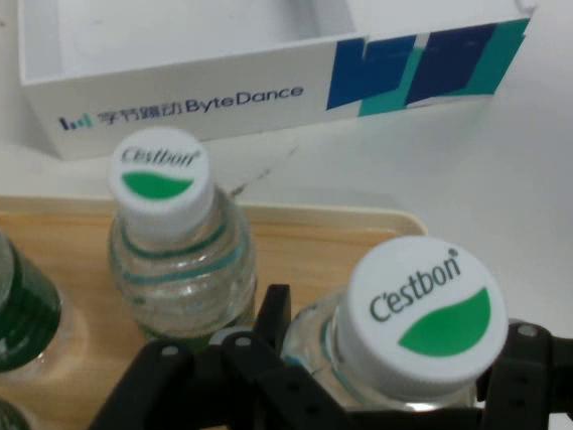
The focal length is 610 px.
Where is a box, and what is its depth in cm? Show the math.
Pixel: (234, 88)
Endpoints: (21, 79), (500, 79)
Size in the image = 500 − 21 = 479 px
Real size ≈ 30.3 cm
Distance = focal length × real size ÷ size in the image = 610 × 30.3 ÷ 479 = 38.6 cm
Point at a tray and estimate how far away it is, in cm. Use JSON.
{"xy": [309, 246], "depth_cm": 37.8}
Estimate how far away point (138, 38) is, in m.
0.448
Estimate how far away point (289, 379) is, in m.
0.118
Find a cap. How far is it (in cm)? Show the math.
Pixel: (424, 319)
Endpoints: (367, 383), (472, 255)
Size in the image = √((472 − 367)² + (383 − 255)²) = 166 px
Real size ≈ 3.7 cm
Distance = focal length × real size ÷ size in the image = 610 × 3.7 ÷ 166 = 13.6 cm
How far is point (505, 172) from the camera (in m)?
0.406
